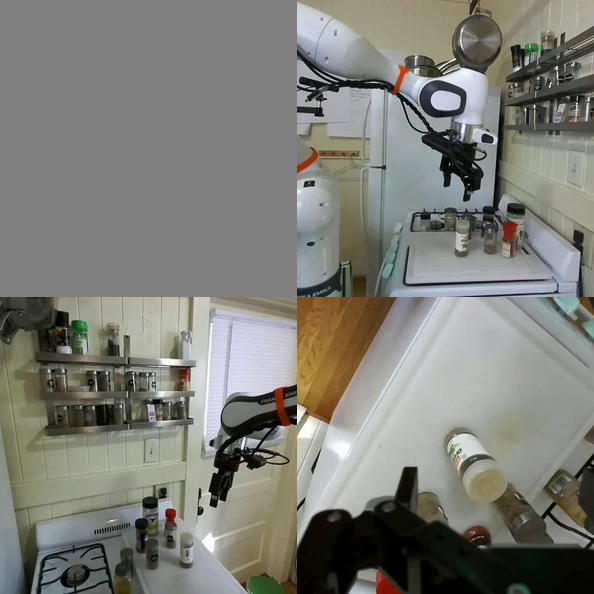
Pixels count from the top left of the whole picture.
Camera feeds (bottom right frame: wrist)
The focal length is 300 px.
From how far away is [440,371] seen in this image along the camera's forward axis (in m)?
0.369

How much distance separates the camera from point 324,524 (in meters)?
0.102

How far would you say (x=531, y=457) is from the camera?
0.453 metres

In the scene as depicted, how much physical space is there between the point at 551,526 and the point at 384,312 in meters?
1.052

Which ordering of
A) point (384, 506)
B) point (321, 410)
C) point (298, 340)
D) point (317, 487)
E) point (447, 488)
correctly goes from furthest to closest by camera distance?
1. point (321, 410)
2. point (298, 340)
3. point (317, 487)
4. point (447, 488)
5. point (384, 506)

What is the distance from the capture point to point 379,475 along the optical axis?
1.333 feet

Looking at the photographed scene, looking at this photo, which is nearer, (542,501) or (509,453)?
(509,453)

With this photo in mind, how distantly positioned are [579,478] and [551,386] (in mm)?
215

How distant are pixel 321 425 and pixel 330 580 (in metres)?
1.273

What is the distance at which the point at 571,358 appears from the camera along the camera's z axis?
40.5cm

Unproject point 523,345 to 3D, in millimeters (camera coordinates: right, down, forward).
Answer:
(98, -126, 382)

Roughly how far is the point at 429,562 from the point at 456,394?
1.034 feet

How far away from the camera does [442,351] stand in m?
0.361

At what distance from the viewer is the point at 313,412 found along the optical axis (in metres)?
1.319

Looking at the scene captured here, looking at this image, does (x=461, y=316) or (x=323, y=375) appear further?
(x=323, y=375)

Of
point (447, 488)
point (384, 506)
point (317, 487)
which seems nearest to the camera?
point (384, 506)

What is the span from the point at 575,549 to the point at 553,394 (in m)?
0.357

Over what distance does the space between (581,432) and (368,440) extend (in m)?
0.312

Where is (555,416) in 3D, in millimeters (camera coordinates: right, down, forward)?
(157, -42, 435)

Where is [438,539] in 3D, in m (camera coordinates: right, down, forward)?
(-0.002, 0.028, 0.090)

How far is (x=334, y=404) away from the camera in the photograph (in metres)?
1.328

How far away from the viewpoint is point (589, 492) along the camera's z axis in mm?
151

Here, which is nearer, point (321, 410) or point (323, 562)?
point (323, 562)
